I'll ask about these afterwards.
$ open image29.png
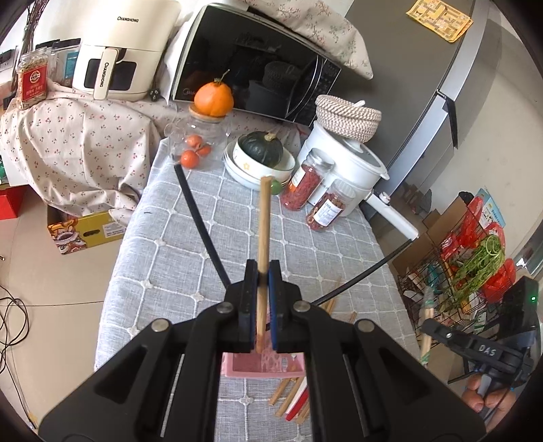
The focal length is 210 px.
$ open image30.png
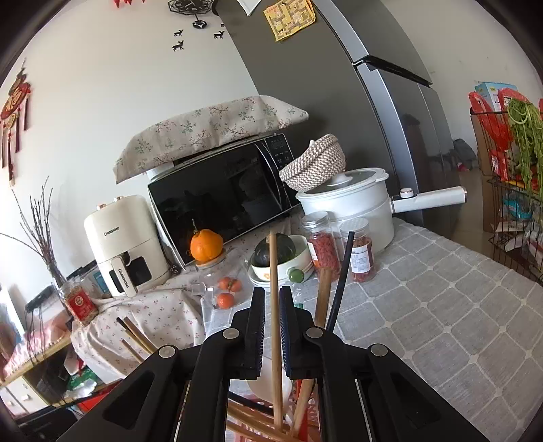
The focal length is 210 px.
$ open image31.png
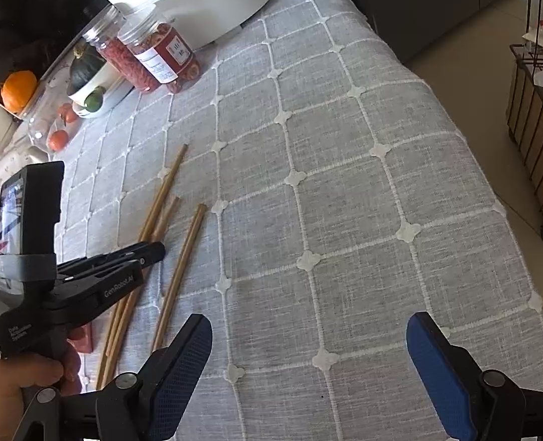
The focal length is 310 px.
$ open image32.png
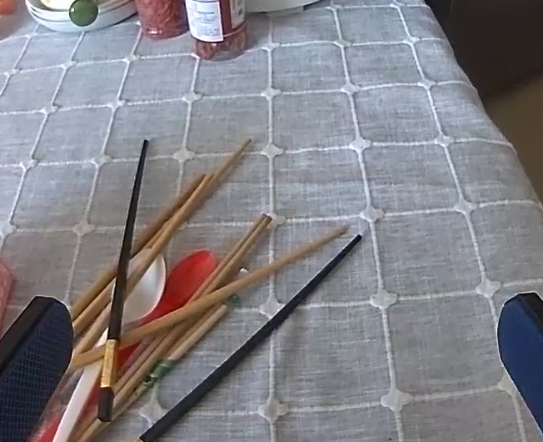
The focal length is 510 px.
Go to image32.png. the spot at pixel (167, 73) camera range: 47.6 centimeters
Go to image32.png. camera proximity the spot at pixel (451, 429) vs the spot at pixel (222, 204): the spot at pixel (451, 429)
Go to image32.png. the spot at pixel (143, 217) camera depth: 37.8 centimeters
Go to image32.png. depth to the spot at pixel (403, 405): 27.7 centimeters
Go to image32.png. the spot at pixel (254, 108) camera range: 43.9 centimeters
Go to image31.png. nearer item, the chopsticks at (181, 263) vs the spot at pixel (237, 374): the spot at pixel (237, 374)
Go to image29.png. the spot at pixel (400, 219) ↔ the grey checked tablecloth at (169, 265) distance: 56.2 centimeters
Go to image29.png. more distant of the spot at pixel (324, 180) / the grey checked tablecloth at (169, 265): the spot at pixel (324, 180)
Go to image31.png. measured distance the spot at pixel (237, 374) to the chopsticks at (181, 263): 10.6 centimeters
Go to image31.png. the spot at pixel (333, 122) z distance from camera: 24.8 centimeters
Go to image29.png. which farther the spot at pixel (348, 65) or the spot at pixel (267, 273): the spot at pixel (348, 65)
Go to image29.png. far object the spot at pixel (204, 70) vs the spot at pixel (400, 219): the spot at pixel (400, 219)
